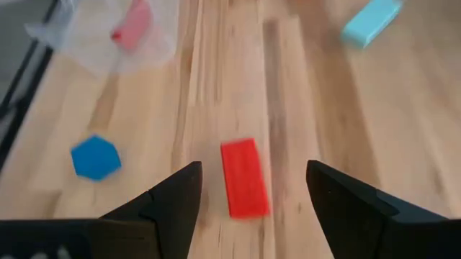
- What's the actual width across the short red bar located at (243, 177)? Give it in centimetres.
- ~3.0 centimetres.
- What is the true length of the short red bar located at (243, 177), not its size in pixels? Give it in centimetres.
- ~6.2 centimetres.
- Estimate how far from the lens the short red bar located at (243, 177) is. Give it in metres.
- ~0.183 metres.
